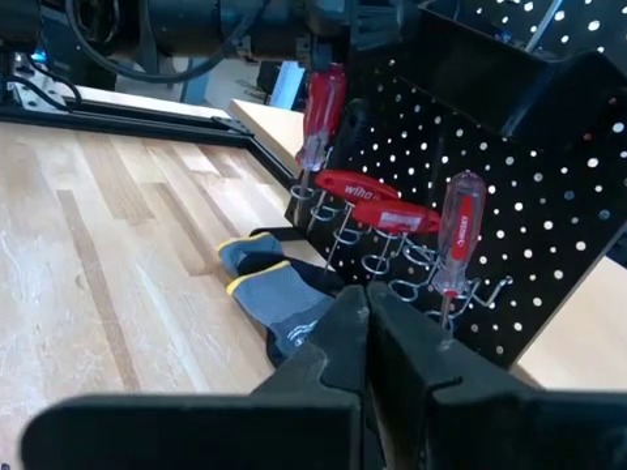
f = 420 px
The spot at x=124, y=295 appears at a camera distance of 0.358 m.
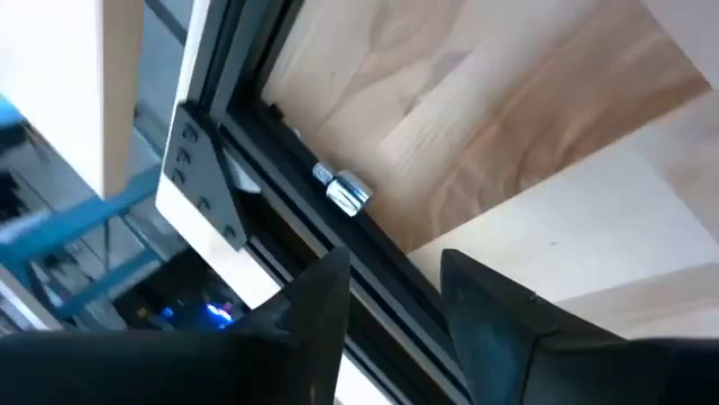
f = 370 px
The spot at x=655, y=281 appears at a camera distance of 0.105 m.
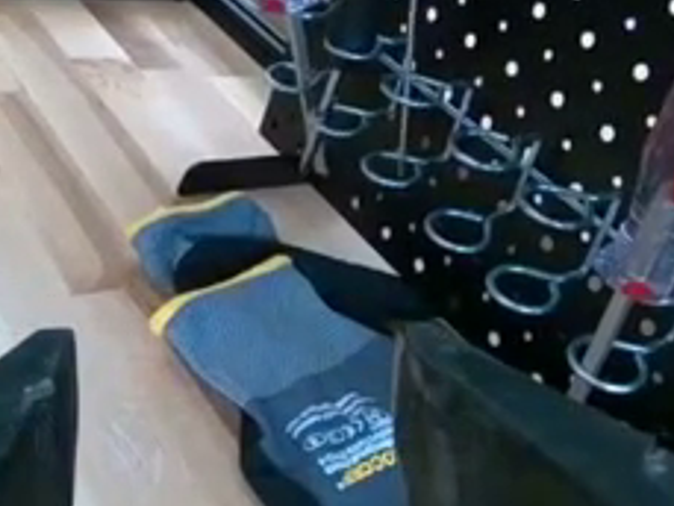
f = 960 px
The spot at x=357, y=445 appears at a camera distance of 0.365 m.
